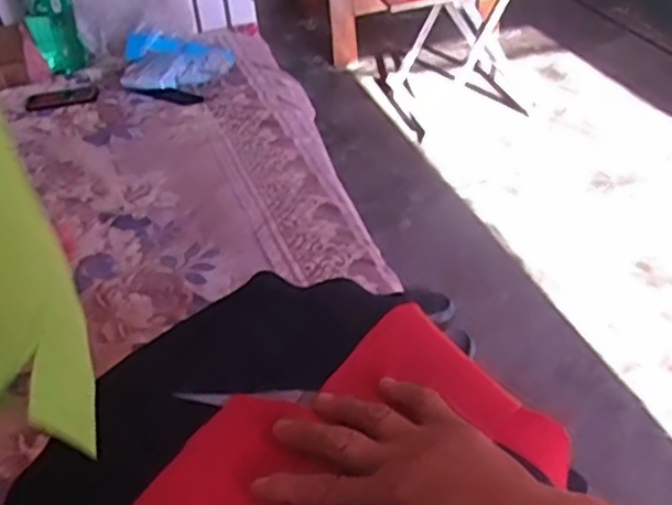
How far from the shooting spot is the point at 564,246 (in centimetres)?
179.0

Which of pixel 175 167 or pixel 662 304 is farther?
pixel 662 304

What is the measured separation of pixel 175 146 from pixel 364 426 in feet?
2.957

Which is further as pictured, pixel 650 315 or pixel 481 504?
pixel 650 315

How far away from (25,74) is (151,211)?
1.817 ft

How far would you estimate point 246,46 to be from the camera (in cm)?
154.5

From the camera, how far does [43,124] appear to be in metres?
1.291

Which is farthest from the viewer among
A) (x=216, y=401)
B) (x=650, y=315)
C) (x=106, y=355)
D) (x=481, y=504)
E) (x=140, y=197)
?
(x=650, y=315)

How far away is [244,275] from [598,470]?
798 mm

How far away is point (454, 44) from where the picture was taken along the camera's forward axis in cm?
265.3

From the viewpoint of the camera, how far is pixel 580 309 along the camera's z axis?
5.280 ft

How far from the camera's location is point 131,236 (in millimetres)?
1025

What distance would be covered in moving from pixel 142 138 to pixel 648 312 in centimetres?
114.6

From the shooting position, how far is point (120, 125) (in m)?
1.277

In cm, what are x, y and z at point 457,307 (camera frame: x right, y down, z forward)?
(27.8, 12.4, 163.8)

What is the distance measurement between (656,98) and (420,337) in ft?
7.785

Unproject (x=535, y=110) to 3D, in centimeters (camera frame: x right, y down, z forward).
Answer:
(66.3, -46.9, 238.2)

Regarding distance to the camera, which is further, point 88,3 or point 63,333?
point 88,3

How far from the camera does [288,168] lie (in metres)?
1.139

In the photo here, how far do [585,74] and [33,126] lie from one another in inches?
78.73

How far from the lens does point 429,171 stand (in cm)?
213.4

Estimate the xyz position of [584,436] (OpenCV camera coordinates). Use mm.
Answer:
(472, 348, 1365)

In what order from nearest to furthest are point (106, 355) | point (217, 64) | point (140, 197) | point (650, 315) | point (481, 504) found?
1. point (481, 504)
2. point (106, 355)
3. point (140, 197)
4. point (217, 64)
5. point (650, 315)
